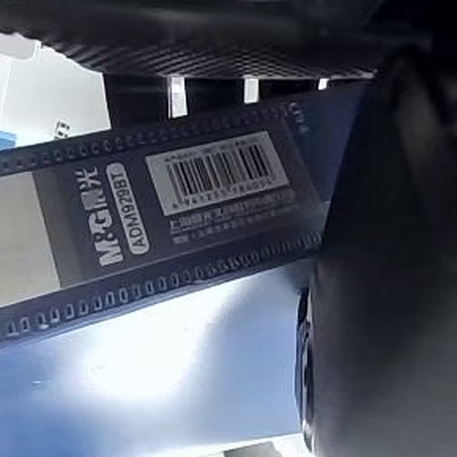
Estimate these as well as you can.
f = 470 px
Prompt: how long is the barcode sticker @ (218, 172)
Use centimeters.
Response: 2.4

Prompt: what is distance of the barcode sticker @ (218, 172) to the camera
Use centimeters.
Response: 8.9

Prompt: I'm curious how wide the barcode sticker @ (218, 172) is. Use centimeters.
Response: 1.1

